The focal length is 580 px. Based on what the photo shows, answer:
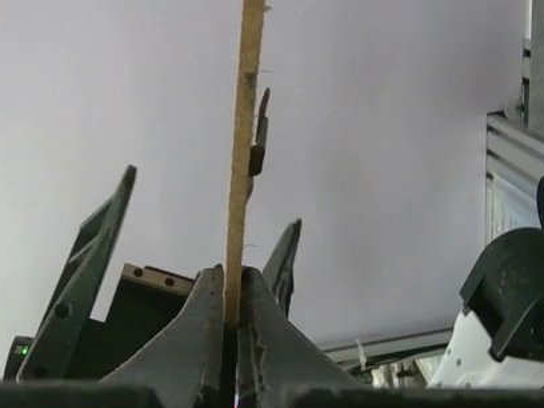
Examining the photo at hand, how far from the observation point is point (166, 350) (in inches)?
3.54

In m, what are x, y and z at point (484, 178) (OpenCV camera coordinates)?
(0.260, -0.032, 0.723)

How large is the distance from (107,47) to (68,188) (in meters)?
0.169

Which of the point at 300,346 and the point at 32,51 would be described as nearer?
the point at 300,346

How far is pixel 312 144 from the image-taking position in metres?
0.678

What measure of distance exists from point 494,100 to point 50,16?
0.502 metres

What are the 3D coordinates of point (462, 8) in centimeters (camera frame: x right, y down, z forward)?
(20.5, -21.2, 64.0)

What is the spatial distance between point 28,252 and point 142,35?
295 millimetres

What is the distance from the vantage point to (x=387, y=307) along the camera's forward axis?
0.779 meters

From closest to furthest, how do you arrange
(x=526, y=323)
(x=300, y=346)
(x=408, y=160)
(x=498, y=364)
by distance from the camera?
(x=300, y=346), (x=526, y=323), (x=498, y=364), (x=408, y=160)

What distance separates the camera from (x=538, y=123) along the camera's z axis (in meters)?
0.584

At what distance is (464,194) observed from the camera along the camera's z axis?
0.728 m

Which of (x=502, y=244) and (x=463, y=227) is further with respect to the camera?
(x=463, y=227)

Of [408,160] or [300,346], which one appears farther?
[408,160]

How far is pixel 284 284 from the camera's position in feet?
0.995

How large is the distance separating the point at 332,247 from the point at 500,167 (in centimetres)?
21.7

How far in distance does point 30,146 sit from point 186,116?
0.178m

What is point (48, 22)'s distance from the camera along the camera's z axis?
0.588 metres

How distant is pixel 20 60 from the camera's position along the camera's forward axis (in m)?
0.597

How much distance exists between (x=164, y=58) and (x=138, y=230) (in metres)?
0.208

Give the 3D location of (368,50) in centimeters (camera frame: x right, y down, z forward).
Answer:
(10.5, -16.9, 64.4)

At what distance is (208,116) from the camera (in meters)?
0.649

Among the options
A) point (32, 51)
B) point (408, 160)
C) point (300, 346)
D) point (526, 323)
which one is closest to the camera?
point (300, 346)
